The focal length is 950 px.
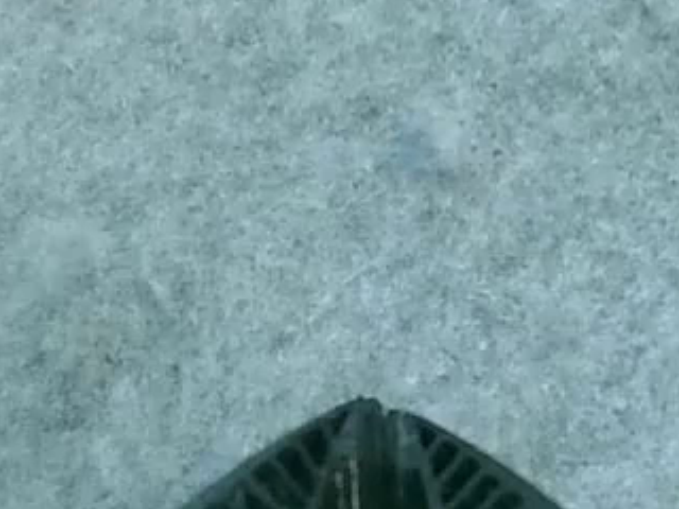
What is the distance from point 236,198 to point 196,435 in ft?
0.153

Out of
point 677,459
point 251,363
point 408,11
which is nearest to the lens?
point 677,459

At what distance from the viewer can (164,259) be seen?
7.46 inches

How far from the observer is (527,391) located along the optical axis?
16.1 centimetres

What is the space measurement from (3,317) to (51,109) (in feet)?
0.152

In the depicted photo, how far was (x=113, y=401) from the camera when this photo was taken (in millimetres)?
181

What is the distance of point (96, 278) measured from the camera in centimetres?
19.3

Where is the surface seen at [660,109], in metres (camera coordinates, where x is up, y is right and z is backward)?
(0.027, 0.060, -0.173)

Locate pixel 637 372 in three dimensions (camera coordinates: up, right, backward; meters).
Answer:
(-0.020, 0.050, -0.157)

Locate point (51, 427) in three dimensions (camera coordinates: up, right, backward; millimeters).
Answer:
(-32, -52, -183)

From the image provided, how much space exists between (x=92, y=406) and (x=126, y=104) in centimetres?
6.4

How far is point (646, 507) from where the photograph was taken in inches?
5.85

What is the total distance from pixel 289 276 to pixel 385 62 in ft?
0.160

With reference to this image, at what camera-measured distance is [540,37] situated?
0.186 meters

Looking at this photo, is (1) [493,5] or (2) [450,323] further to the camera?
(1) [493,5]

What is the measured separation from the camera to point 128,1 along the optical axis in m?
0.218

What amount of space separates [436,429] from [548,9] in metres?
0.103

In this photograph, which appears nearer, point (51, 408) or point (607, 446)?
point (607, 446)

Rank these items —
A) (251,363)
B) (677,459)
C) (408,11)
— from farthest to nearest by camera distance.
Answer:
(408,11)
(251,363)
(677,459)

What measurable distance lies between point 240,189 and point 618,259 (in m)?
0.074

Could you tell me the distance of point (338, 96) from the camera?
193 mm

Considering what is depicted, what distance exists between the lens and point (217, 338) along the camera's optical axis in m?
0.180

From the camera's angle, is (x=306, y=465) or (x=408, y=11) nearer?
(x=306, y=465)
